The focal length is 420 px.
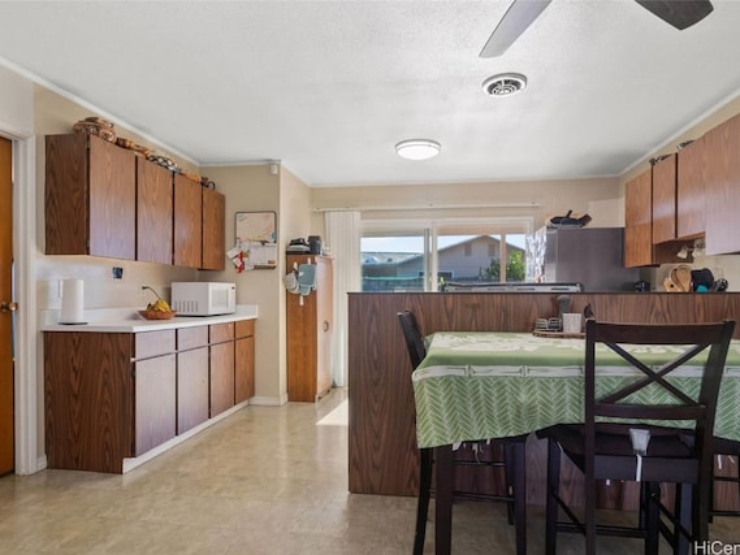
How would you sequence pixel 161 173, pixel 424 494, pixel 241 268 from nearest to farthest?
pixel 424 494 → pixel 161 173 → pixel 241 268

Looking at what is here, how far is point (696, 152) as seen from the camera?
99.2 inches

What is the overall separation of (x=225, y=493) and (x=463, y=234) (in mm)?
3742

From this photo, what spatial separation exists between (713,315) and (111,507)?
3305mm

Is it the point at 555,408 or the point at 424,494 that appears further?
the point at 424,494

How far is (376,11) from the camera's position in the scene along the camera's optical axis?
6.31ft

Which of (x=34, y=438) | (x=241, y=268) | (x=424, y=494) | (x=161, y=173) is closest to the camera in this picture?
(x=424, y=494)

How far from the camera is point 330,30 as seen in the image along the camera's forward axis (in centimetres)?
208

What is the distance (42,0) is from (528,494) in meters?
3.36

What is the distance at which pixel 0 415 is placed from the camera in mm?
2547

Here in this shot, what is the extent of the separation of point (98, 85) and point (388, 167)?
261 cm

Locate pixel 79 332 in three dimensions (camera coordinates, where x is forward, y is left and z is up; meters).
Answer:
(2.71, 1.83, -0.35)

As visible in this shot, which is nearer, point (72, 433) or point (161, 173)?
point (72, 433)

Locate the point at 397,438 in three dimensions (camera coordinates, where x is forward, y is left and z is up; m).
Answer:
(2.34, -0.16, -0.91)

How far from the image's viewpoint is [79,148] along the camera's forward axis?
8.90 ft

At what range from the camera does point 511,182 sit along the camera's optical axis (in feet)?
16.0

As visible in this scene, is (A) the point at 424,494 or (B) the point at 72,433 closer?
(A) the point at 424,494

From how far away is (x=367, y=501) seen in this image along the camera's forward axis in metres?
2.28

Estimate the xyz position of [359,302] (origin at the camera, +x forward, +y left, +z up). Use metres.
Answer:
(2.38, 0.06, -0.14)

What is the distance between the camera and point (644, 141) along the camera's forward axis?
3.57 meters

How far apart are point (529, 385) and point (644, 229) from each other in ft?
8.50

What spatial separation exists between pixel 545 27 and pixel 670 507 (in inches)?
99.0

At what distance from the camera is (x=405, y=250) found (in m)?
5.18
